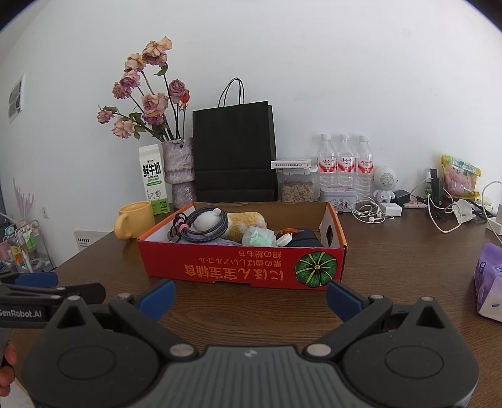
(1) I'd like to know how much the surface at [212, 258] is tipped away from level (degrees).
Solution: 87
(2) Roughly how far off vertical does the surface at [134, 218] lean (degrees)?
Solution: 2
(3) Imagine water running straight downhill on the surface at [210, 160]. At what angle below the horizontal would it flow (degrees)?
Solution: 87
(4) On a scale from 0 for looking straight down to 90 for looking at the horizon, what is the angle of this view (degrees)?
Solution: 74
